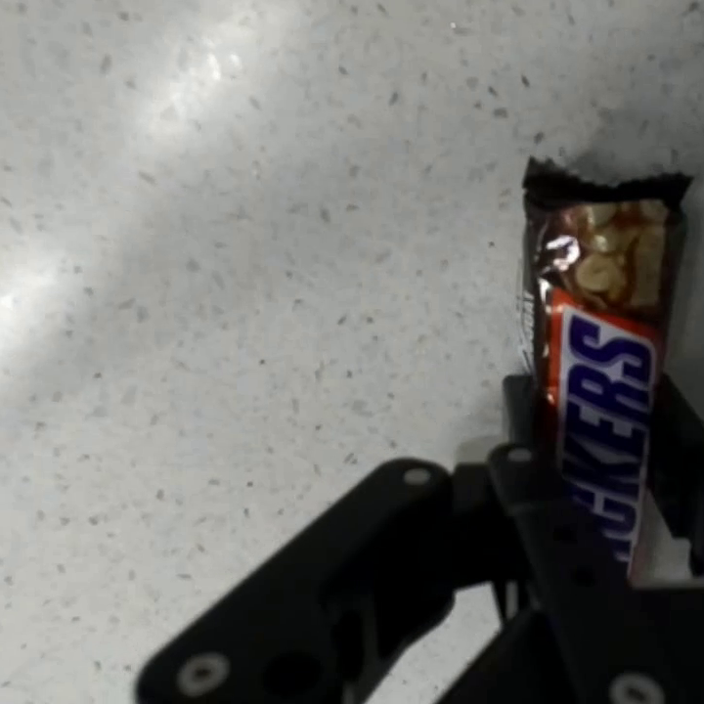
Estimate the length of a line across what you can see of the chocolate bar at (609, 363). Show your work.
True span: about 2.7 cm
Endpoints: (527, 355), (661, 369)
Apparent span = sqrt((661 - 527)^2 + (369 - 355)^2) = 135 px
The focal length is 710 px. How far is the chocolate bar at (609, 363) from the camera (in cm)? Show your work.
Depth = focal length * true span / apparent span = 710 * 2.7 / 135 = 14.2 cm
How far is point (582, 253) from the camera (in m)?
0.14
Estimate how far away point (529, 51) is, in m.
0.15
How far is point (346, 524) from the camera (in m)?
0.11
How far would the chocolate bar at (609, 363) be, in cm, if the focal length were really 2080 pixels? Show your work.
Depth = focal length * true span / apparent span = 2080 * 2.7 / 135 = 41.6 cm
